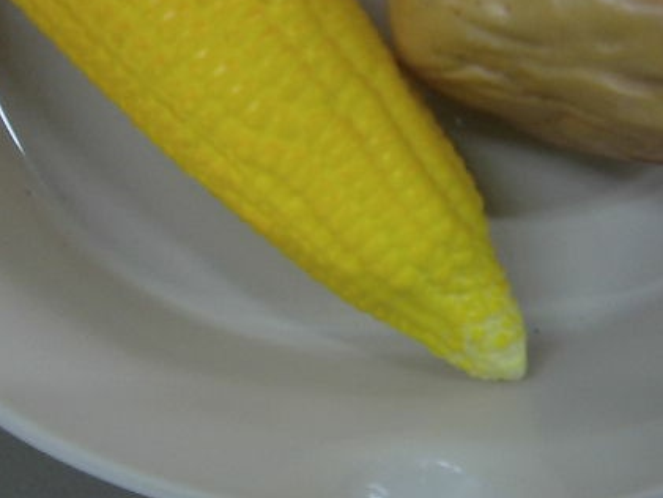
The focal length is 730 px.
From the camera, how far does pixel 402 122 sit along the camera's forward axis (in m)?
0.147

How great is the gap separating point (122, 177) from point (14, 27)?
4.0cm

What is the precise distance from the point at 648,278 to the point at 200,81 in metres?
0.112

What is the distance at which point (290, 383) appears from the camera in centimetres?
16.6

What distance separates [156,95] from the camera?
5.57 inches

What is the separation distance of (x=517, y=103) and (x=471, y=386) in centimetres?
6.4

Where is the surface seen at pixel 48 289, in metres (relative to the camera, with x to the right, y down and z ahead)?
(-0.061, 0.009, 0.162)

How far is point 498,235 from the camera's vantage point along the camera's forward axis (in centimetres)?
17.9

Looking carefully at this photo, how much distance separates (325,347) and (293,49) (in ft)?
0.240

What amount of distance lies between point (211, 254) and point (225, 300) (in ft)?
0.038

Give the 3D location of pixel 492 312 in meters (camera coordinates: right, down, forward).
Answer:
(0.035, 0.014, 0.156)

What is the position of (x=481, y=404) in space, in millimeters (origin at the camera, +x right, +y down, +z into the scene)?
(33, 35, 160)

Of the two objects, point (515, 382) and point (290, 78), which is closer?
point (290, 78)

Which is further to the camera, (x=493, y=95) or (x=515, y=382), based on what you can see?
(x=515, y=382)

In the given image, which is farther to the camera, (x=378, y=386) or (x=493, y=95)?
(x=378, y=386)

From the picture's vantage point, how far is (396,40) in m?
0.150

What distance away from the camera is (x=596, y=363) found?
163 mm

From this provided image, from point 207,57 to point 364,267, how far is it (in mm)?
49

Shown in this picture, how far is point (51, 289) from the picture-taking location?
0.162 m

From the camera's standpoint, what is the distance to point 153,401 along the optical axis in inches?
5.87

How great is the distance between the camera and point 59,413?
13.4 cm
